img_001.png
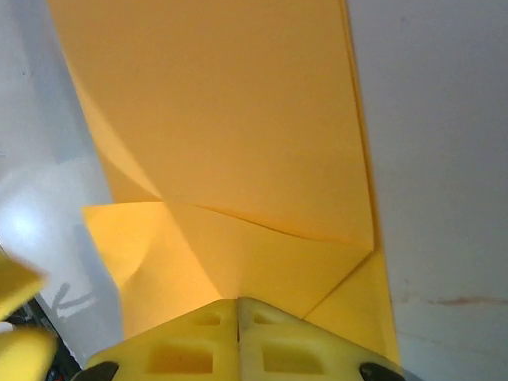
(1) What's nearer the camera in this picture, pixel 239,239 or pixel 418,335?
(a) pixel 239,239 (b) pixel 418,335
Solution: (b)
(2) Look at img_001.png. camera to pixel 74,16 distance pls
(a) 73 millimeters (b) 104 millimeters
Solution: (b)
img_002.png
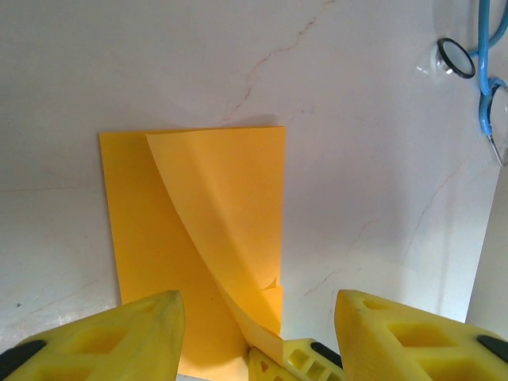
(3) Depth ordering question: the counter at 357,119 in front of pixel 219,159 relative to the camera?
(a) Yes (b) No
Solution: (b)
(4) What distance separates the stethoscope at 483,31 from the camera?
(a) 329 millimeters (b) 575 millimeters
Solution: (a)
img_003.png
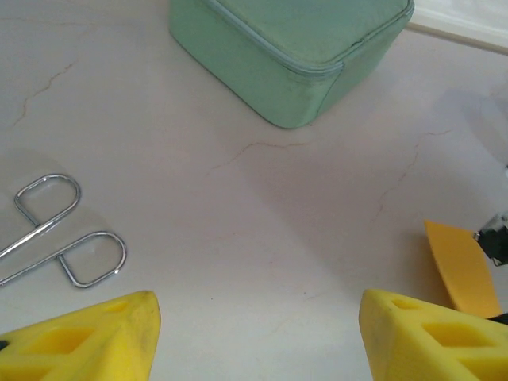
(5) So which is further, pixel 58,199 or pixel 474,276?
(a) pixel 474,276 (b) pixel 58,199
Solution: (a)
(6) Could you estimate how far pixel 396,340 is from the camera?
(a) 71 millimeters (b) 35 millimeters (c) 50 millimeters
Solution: (a)
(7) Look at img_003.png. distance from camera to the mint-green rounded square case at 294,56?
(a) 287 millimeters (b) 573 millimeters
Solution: (a)
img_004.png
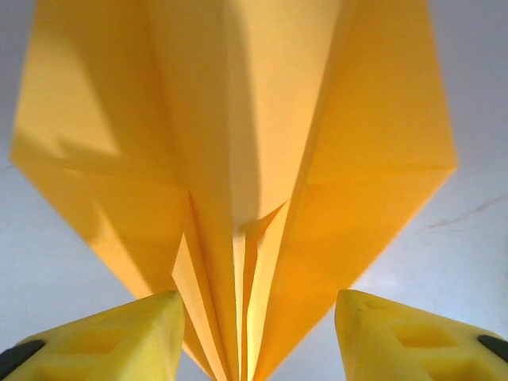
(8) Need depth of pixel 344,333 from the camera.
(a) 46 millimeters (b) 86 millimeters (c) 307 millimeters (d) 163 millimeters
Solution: (b)
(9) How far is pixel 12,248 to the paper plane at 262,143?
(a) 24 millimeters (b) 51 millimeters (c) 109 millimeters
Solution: (c)
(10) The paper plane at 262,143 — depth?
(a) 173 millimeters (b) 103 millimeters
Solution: (b)
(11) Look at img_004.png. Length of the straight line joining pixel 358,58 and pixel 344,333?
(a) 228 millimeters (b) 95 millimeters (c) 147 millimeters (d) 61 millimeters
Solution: (b)
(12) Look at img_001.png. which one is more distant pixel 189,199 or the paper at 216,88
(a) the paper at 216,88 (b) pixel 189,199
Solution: (b)
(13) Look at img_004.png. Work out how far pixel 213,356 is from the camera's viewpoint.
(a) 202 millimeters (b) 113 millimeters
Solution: (b)
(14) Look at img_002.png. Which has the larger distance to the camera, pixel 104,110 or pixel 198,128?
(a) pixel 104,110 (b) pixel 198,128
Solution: (b)
